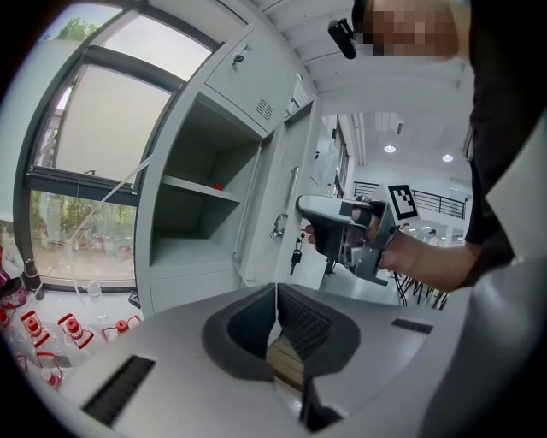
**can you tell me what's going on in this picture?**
a fisheye view from a gripper shows a person in a dark top holding another handheld gripper by an open grey metal cabinet, with a window and some red-capped bottles on the left.

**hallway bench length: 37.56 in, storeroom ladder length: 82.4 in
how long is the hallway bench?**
37.56 in

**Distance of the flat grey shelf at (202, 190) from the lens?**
30 cm

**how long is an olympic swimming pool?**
50 metres

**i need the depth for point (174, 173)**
49 cm

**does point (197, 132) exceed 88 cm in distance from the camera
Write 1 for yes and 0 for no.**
0

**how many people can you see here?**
just one

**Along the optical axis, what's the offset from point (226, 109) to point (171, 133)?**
-7 cm

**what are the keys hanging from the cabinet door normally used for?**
locking and unlocking it

